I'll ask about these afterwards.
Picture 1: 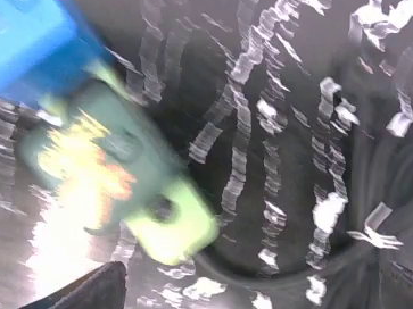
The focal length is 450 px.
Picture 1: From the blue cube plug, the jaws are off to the right as seen in the photo.
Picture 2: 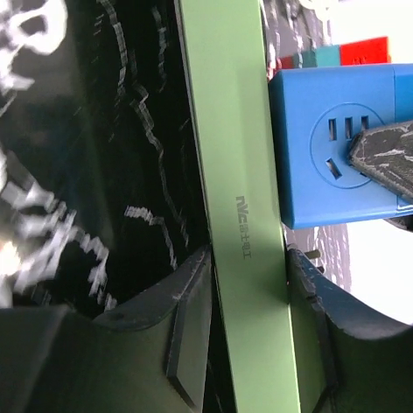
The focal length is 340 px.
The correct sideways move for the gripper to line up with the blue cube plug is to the right.
